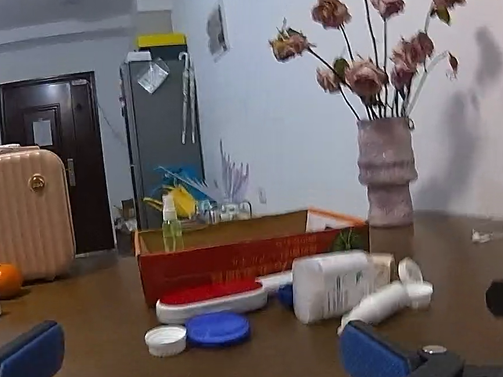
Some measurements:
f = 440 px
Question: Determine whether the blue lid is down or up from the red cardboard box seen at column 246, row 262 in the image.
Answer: down

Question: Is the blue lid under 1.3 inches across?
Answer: No.

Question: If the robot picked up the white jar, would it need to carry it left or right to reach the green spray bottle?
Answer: left

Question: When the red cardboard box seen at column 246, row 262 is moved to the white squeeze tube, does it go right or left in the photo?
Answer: right

